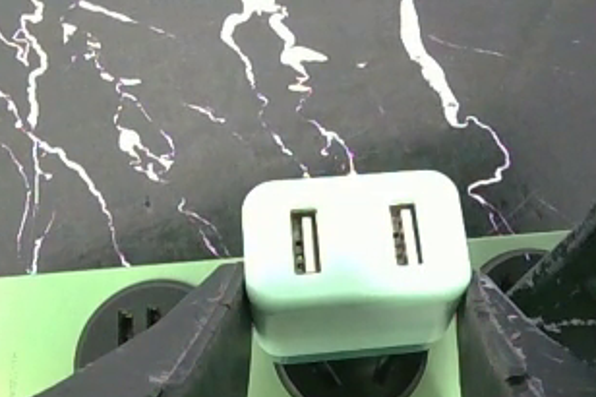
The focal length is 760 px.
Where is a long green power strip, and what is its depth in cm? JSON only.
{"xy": [14, 328], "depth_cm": 17.1}
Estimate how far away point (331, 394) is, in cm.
17.1
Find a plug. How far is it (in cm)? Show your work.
Position in the image: (358, 270)
Edges: (247, 275), (468, 256)
Size in the image = √((468 − 247)² + (275 − 256)²) = 222 px
True size ≈ 3.9 cm
Distance = focal length × true size ÷ size in the image = 760 × 3.9 ÷ 222 = 13.4 cm
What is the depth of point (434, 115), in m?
0.23
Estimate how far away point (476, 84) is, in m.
0.23
